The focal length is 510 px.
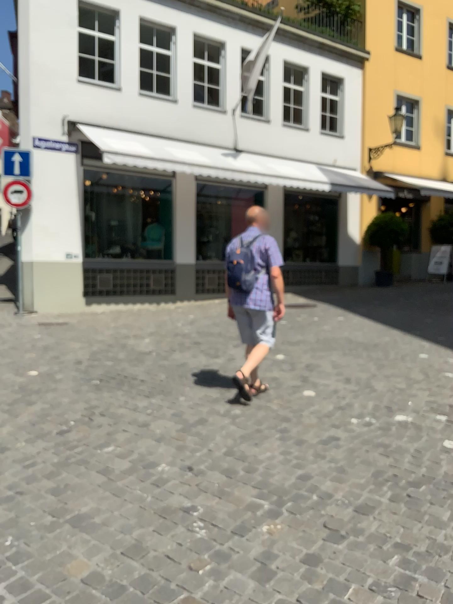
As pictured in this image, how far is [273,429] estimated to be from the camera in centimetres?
367

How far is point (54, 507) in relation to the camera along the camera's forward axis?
2617mm

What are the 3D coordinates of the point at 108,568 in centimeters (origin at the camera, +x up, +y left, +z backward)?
(-112, 50, -214)

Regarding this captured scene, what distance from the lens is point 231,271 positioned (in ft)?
14.0

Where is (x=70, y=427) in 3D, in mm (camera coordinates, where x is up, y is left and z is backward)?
(-918, 1134, -3695)

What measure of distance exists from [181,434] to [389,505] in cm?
148

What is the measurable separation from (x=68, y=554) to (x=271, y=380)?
115 inches

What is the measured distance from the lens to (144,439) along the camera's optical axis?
3.49 m

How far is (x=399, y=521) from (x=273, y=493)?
0.64 m

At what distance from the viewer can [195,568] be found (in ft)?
7.03

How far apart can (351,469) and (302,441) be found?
18.7 inches

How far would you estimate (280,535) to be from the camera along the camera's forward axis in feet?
7.76

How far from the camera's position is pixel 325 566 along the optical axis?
215 centimetres

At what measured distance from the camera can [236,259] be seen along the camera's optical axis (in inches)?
166

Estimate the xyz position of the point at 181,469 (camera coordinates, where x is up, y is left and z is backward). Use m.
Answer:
(-1.00, 0.27, -3.03)

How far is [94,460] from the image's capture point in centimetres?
317
